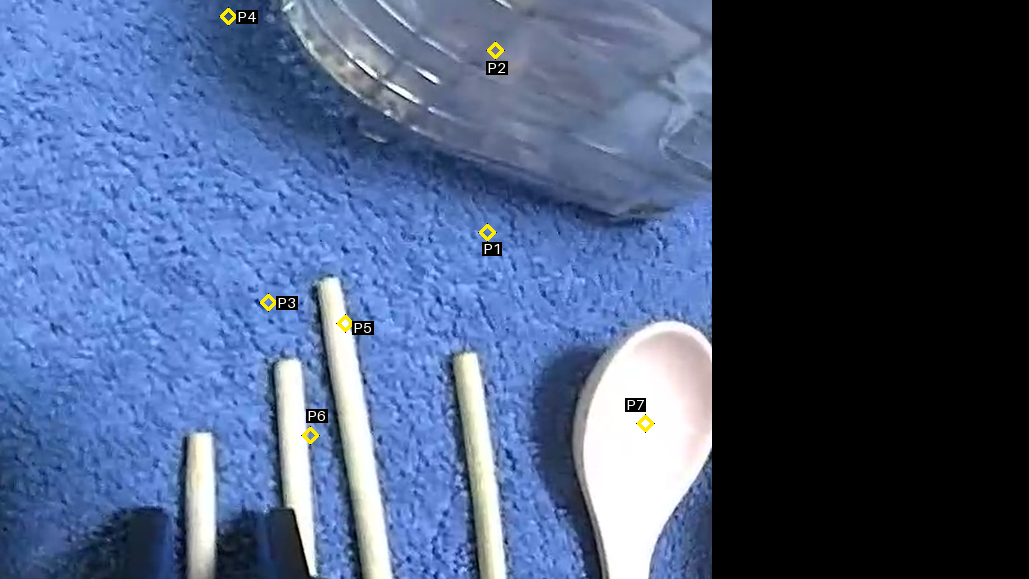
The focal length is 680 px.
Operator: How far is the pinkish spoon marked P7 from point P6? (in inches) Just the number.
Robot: 3.4
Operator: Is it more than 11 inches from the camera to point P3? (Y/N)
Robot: N
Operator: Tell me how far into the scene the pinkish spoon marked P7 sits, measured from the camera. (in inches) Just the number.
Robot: 6.1
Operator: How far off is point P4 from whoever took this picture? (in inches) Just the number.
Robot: 6.1
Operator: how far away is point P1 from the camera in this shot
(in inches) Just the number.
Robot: 6.7
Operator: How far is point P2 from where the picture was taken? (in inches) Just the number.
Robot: 5.0
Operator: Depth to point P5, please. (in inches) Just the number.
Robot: 5.6
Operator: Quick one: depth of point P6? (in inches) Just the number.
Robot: 5.3
